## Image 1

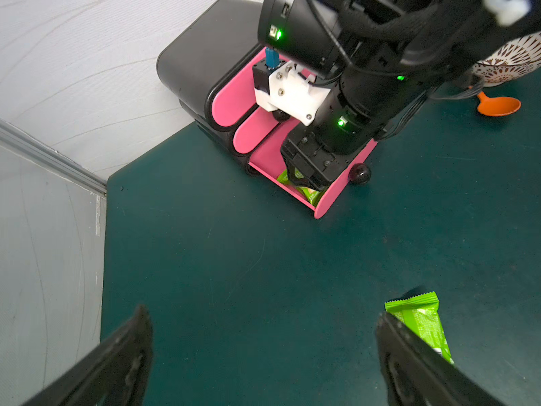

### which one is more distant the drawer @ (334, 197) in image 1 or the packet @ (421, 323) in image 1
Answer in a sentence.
That would be the drawer.

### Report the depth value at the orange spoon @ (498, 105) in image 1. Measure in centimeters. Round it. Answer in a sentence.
The camera is 32 cm from the orange spoon @ (498, 105) in image 1.

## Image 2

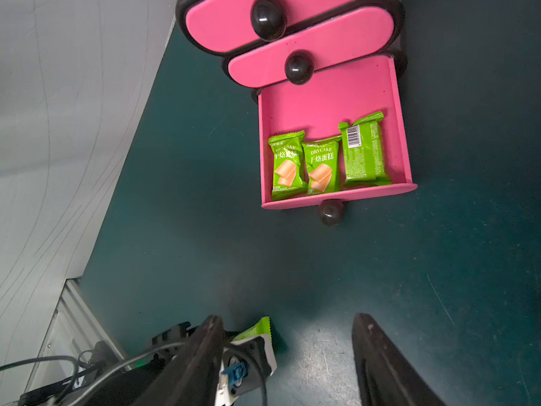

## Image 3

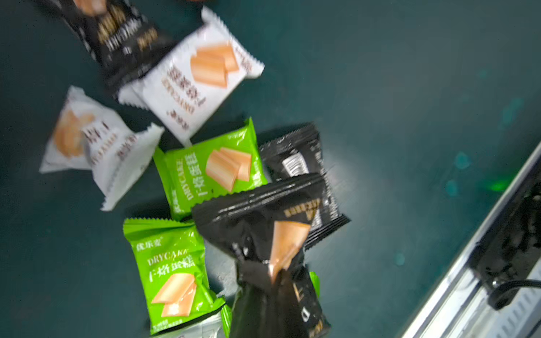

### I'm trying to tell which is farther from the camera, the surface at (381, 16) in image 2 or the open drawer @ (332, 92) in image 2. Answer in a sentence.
The farther one is the open drawer @ (332, 92) in image 2.

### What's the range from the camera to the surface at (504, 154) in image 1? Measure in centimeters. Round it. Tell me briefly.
Roughly 30 cm from the viewpoint.

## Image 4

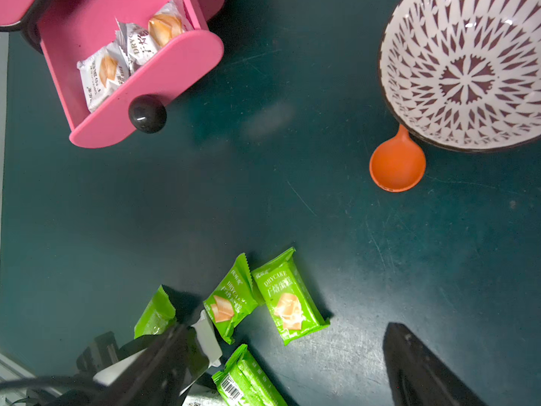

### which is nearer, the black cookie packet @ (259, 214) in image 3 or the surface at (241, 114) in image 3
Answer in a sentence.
The black cookie packet @ (259, 214) in image 3 is nearer the lens.

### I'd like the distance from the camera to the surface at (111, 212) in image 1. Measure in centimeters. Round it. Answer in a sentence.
I'd say 54 cm.

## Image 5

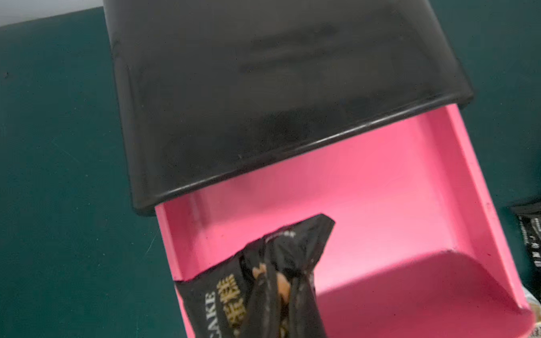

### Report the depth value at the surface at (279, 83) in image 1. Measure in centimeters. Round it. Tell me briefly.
25 cm or so.

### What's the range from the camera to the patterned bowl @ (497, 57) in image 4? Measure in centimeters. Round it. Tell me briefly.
17 cm from the camera.

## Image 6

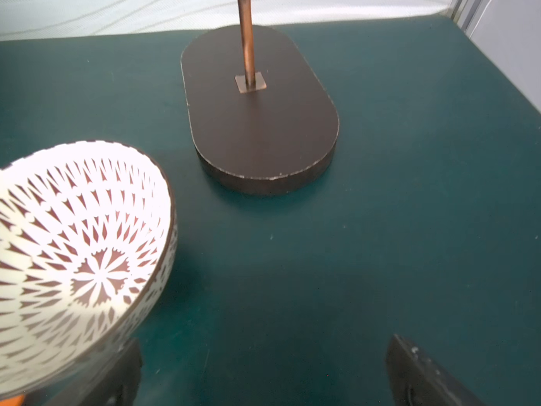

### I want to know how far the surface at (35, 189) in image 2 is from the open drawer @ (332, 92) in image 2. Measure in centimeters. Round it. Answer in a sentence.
It comes to 60 cm.

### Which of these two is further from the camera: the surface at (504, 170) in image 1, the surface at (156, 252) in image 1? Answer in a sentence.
The surface at (156, 252) in image 1 is deeper.

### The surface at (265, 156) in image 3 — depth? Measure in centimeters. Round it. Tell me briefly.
Somewhere near 18 cm.

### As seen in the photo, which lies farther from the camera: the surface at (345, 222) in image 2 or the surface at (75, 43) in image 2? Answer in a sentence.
The surface at (75, 43) in image 2 lies farther out.

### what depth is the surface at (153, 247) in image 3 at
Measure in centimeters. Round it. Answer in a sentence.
I'd say 16 cm.

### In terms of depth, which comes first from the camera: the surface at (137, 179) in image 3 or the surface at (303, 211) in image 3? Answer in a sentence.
The surface at (303, 211) in image 3 is in front.

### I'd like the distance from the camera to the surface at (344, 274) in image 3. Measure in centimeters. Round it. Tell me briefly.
Roughly 22 cm.

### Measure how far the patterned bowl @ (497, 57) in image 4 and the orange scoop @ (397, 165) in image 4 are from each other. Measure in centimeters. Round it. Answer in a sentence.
They're about 9 cm apart.

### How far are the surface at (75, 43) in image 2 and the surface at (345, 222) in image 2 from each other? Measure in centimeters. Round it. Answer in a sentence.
I'd say 58 cm.

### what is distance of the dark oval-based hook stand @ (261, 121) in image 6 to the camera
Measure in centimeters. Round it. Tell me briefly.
Roughly 24 cm from the viewpoint.

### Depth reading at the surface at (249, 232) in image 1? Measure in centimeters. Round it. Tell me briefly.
39 cm, roughly.

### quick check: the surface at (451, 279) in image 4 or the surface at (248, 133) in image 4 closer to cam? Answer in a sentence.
The surface at (451, 279) in image 4 is closer.

